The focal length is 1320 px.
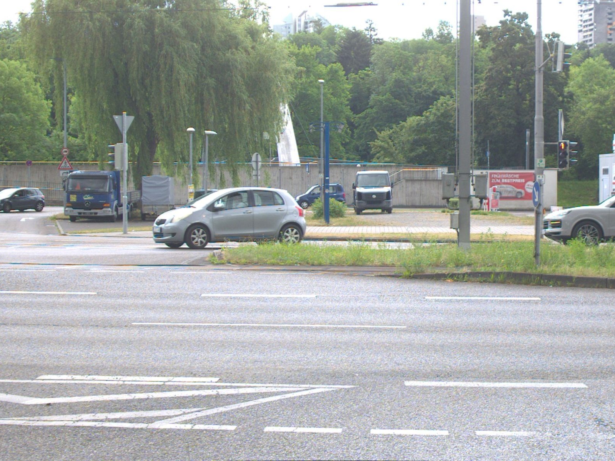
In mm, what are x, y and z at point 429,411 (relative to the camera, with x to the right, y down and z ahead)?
(884, 1301, 9532)

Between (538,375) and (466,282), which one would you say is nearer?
(538,375)

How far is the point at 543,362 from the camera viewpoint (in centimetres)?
1218

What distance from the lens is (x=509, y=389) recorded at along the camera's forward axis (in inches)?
422

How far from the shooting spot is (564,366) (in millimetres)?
12004

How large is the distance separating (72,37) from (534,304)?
178ft

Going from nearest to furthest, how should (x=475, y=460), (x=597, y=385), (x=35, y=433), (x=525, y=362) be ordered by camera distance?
(x=475, y=460), (x=35, y=433), (x=597, y=385), (x=525, y=362)

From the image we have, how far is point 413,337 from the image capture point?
45.8 feet

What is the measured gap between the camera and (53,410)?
931 cm

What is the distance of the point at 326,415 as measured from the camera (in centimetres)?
934

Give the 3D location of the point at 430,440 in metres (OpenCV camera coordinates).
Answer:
(0.79, 1.34, 8.42)

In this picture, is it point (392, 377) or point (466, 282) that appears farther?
point (466, 282)

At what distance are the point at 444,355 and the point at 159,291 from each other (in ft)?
24.0

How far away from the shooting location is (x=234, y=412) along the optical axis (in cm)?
945

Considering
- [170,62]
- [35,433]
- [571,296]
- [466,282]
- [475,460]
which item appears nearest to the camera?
[475,460]

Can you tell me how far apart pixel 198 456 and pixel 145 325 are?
7.11 meters

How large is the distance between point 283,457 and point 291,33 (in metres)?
69.4

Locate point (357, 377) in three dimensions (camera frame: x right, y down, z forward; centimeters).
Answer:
(43, 124, 1118)

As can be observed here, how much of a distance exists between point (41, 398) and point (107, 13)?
2348 inches

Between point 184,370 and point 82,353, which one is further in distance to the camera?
point 82,353

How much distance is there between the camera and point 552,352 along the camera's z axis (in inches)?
507

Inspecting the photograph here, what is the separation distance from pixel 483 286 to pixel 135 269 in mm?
6239

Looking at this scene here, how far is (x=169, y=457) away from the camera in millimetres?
7762
